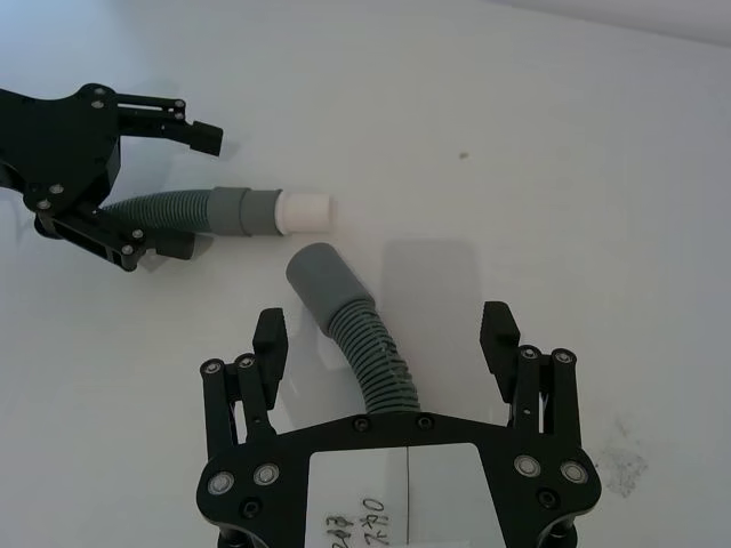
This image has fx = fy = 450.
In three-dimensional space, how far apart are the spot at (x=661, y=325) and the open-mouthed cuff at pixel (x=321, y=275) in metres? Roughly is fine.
They're about 0.15 m apart.
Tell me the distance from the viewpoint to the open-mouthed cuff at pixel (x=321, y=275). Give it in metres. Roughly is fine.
It's about 0.20 m away.
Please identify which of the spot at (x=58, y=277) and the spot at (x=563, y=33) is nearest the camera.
Should be the spot at (x=58, y=277).
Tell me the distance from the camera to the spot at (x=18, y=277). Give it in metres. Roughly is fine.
I'd estimate 0.26 m.
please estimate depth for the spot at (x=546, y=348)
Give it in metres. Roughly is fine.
0.19 m from the camera.
